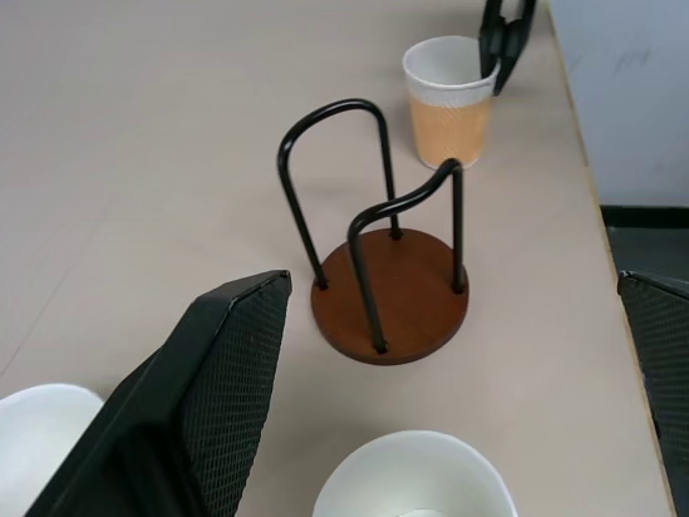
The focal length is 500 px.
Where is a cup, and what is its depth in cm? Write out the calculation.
Pixel: (449, 95)
Opposite edges: (411, 102), (490, 102)
Apparent size = 490 - 411 = 79 px
Physical size ≈ 5.7 cm
Depth = focal length × physical size / apparent size = 500 × 5.7 / 79 = 36.1 cm
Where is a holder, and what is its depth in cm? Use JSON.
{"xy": [403, 279], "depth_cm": 31.6}
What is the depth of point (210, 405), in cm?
6.7
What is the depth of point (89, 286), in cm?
34.9
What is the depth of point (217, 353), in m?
0.07
